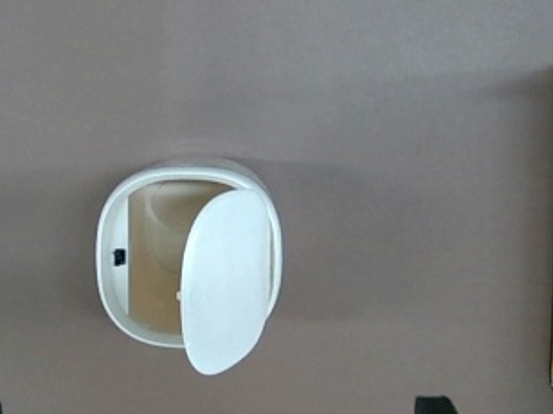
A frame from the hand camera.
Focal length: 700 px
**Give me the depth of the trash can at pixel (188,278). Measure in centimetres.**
42.7

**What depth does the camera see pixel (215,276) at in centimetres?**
48.7

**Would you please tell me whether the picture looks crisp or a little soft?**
It looks a little soft and grainy.

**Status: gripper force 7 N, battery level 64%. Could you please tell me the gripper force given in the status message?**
7 N

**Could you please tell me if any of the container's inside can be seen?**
Yes, part of its inside can be seen.

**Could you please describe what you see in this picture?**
A white, rounded container with an open top sits on a plain greyish-brown surface, seen from above. A smooth white panel, which looks like a lid, is tilted and covers part of the opening. Small dark shapes are visible at the edges of the view.

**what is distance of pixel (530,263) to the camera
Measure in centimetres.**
64.0

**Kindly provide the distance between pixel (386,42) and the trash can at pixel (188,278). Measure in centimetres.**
30.1

